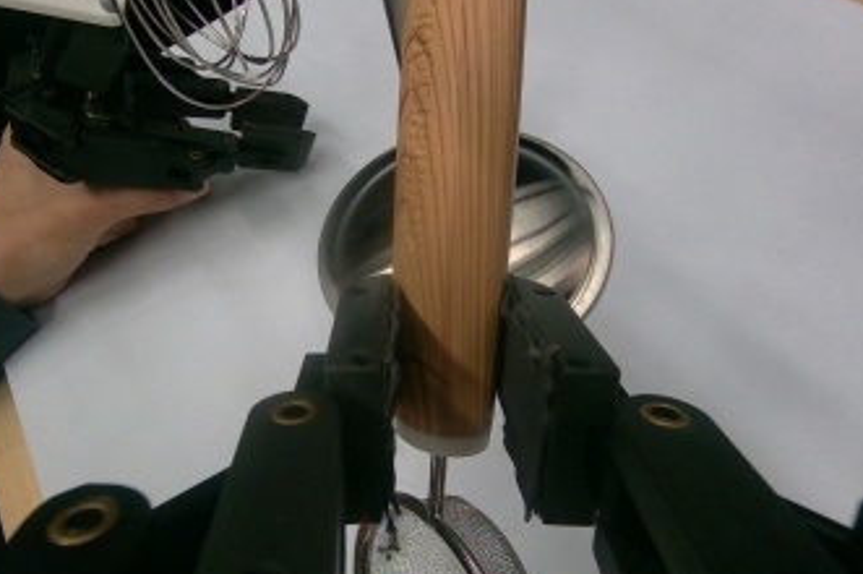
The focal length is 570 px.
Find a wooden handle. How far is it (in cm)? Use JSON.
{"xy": [465, 19], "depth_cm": 8.7}
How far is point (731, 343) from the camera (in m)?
0.239
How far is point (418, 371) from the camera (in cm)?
10.3
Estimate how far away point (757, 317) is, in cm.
24.1
